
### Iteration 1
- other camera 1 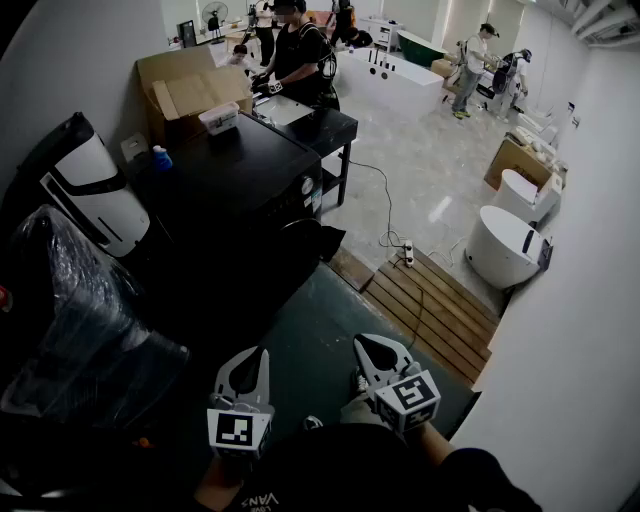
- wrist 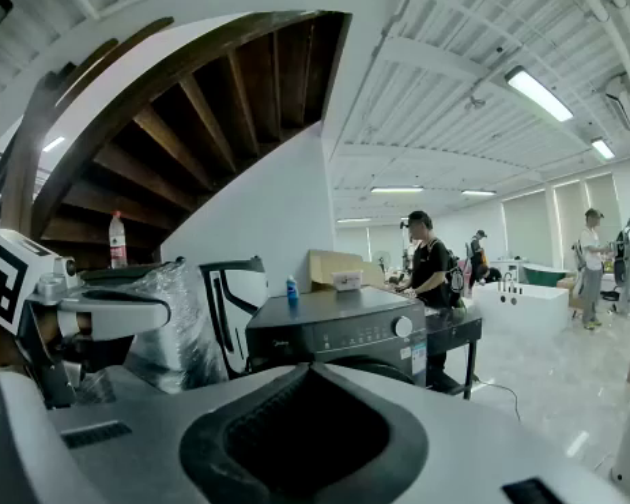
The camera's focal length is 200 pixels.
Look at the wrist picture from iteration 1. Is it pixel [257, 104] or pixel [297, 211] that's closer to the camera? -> Pixel [257, 104]

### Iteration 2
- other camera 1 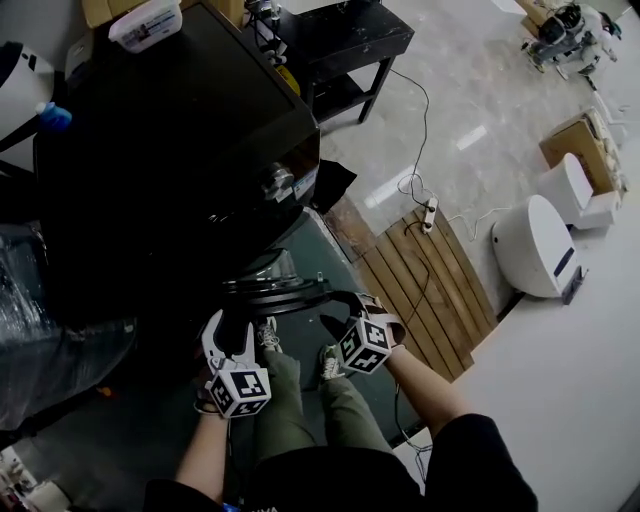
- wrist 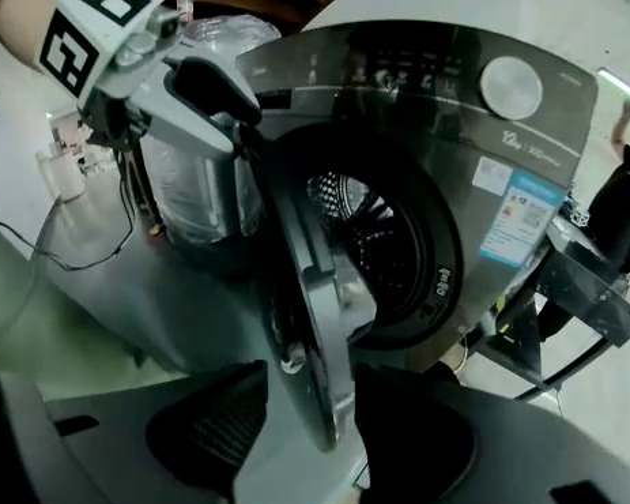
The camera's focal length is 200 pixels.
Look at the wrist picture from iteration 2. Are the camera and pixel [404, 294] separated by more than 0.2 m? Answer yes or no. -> Yes
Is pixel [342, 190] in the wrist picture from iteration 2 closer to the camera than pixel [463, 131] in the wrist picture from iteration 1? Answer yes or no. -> Yes
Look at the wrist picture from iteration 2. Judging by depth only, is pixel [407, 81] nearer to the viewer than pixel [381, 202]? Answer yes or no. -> Yes
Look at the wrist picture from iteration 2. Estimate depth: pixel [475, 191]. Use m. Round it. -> 0.2 m
